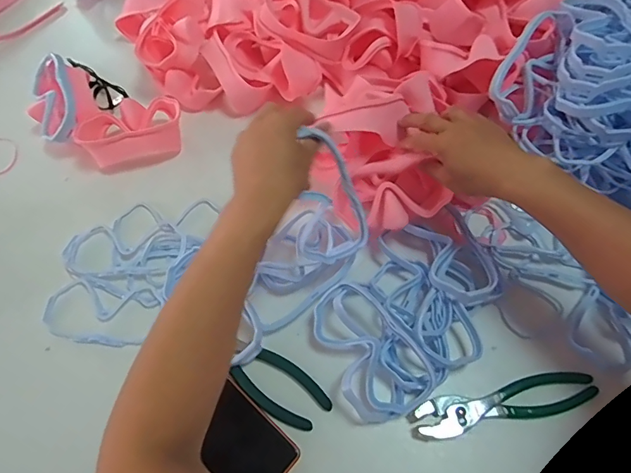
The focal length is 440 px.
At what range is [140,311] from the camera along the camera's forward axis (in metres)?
0.528

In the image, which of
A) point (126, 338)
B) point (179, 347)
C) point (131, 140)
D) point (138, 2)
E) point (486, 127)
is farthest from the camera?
point (138, 2)

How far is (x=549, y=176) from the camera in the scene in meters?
0.409

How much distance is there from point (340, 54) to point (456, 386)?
461 millimetres

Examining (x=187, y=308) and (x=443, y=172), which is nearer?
(x=187, y=308)

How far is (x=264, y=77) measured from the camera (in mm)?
648

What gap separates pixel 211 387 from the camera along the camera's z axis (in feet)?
1.050

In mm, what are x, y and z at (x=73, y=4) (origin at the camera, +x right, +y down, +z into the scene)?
(-450, -432, 818)

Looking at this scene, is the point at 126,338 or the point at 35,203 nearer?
the point at 126,338

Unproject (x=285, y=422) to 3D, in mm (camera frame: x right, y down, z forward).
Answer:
(-32, 198, 467)

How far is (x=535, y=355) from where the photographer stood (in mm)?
494

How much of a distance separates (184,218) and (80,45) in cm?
46.1

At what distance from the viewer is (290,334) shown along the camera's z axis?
1.674 ft

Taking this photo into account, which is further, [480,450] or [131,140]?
[131,140]

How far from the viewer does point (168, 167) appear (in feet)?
2.091

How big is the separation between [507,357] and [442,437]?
4.79 inches

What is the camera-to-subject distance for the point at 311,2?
0.630 m

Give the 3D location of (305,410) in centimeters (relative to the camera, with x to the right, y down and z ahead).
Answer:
(-1.1, 18.7, 47.4)

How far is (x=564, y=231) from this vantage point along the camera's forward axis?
40.3 cm

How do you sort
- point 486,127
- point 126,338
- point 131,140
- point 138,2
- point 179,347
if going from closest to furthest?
1. point 179,347
2. point 486,127
3. point 126,338
4. point 131,140
5. point 138,2

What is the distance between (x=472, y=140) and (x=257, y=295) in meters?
0.300

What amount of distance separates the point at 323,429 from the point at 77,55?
2.459 ft

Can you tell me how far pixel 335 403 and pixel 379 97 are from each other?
37.5 centimetres
